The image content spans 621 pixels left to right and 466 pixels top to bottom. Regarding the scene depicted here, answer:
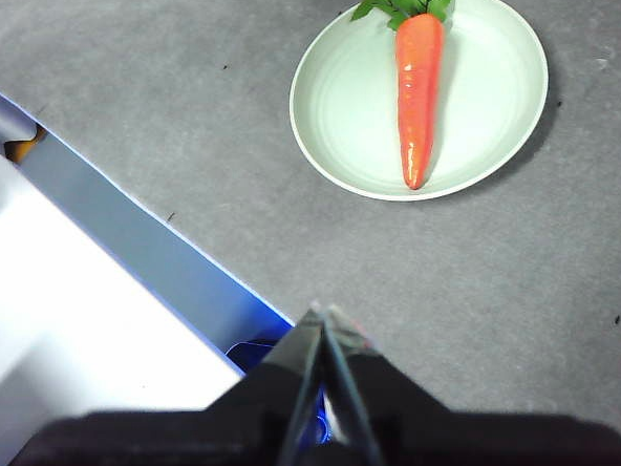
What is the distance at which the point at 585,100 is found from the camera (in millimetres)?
351

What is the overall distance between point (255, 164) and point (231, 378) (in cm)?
17.9

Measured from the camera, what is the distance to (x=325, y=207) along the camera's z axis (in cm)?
38.2

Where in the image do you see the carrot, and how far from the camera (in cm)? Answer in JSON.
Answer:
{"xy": [420, 94], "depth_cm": 35.6}

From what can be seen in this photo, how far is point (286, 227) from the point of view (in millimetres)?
385

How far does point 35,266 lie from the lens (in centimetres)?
43.9

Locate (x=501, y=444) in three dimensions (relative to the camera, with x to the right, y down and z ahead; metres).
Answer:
(0.022, 0.024, 0.054)

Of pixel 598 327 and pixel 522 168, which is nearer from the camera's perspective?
pixel 598 327

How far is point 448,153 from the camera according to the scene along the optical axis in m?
0.365

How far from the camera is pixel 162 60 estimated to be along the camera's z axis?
0.488 meters

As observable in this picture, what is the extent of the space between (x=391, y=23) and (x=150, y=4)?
0.922ft

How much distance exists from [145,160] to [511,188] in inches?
12.64

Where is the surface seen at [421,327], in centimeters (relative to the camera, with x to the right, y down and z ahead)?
(7.7, 6.6, 32.9)

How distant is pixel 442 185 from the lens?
1.142ft

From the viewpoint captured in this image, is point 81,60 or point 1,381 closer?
point 1,381

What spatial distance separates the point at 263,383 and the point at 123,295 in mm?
348

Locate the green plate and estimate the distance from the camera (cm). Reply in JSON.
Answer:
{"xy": [342, 103], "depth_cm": 41.1}

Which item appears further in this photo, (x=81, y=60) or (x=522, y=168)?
(x=81, y=60)

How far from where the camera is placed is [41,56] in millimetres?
541
